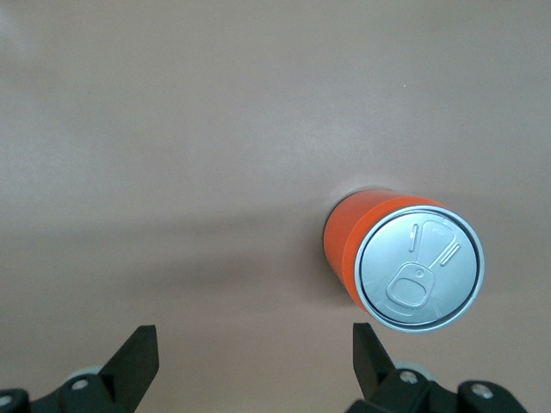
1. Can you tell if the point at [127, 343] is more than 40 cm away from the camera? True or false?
false
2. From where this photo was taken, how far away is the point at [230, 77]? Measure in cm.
about 58.2 cm
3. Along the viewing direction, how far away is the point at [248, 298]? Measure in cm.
about 62.9 cm
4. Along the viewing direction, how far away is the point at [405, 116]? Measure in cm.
about 59.2 cm
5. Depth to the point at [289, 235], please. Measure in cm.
about 61.5 cm
